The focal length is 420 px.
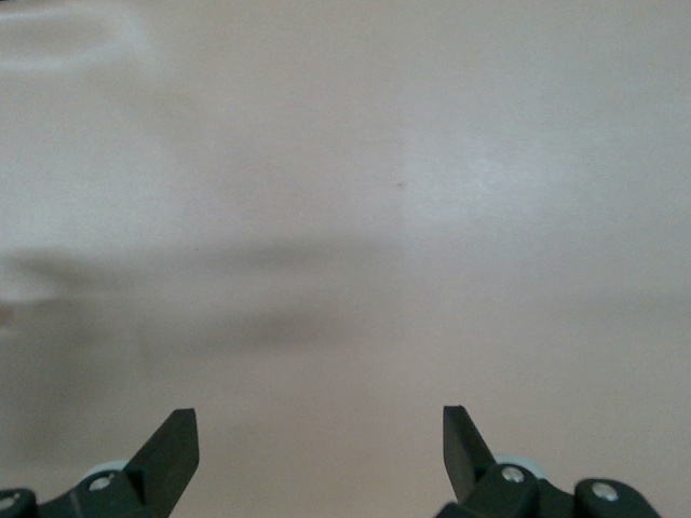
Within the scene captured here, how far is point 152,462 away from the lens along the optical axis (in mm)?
115

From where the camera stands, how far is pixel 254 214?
1.584 ft

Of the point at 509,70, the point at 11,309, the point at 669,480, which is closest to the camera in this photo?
the point at 509,70

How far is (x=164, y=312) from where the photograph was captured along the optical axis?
0.51 meters

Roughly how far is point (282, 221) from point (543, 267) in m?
0.30

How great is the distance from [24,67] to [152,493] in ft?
1.85

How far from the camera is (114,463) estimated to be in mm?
533

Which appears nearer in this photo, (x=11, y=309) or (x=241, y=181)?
(x=241, y=181)

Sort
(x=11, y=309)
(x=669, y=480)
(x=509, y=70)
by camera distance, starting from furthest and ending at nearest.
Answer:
(x=11, y=309) → (x=669, y=480) → (x=509, y=70)

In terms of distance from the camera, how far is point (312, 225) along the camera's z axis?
0.48 meters

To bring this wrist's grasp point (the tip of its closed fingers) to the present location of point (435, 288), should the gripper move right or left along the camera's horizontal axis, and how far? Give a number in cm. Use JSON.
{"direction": "right", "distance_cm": 11.1}

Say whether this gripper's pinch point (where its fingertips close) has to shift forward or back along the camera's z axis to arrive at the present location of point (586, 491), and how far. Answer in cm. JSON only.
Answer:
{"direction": "back", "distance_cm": 6.9}

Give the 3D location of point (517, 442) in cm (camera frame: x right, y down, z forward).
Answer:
(20.1, 21.7, 49.2)

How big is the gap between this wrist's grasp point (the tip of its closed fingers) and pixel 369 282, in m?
0.32

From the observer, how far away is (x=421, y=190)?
1.529 ft

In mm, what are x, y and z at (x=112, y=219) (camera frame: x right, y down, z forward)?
(-281, -49, 496)

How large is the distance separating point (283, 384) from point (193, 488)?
0.18m

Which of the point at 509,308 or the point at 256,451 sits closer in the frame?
the point at 509,308

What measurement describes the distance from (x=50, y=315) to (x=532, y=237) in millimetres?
588

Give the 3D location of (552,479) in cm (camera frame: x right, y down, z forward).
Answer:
(24.4, 26.2, 49.4)

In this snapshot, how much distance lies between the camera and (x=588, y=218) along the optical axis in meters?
0.46

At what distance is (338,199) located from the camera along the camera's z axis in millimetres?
474

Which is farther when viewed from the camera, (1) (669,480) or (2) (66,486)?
(2) (66,486)

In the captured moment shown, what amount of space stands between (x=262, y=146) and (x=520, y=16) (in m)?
0.31

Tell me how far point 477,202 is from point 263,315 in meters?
0.28

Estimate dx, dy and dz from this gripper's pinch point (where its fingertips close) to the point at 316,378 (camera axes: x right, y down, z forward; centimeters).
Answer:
(-2.7, 8.2, 33.8)

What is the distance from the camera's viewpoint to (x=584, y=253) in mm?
460
